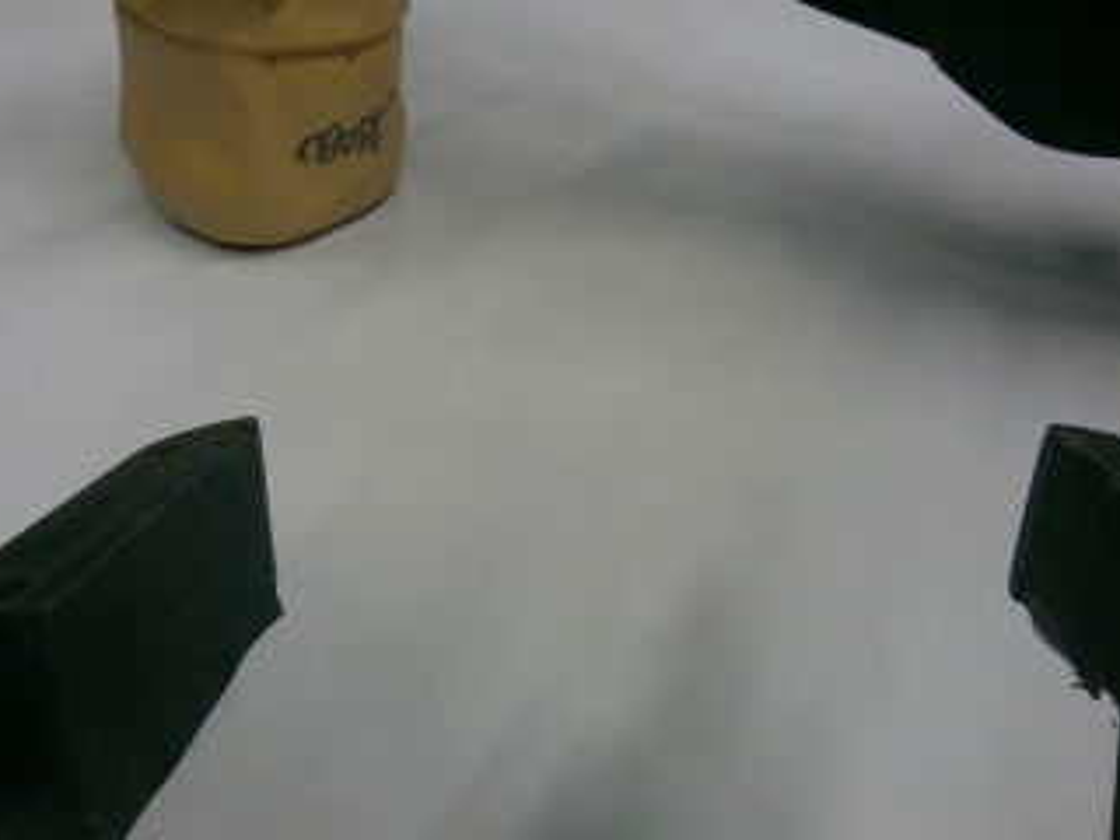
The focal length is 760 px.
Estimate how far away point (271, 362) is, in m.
0.202
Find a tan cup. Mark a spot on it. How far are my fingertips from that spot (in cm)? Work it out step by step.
Where the fingertips would meet: pixel (635, 472), depth ~ 11.4 cm
Tan cup: pixel (260, 117), depth ~ 20.0 cm
Forward = object depth - fingertip depth = 20.0 - 11.4 = 8.6 cm
Right of the fingertips ~ -9.2 cm
Down from the fingertips ~ -8.8 cm
Total distance = sqrt(forward**2 + right**2 + down**2) = sqrt(8.6**2 + (-9.2)**2 + (-8.8)**2) = 15.4 cm
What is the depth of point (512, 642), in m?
0.162
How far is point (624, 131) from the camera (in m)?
0.327
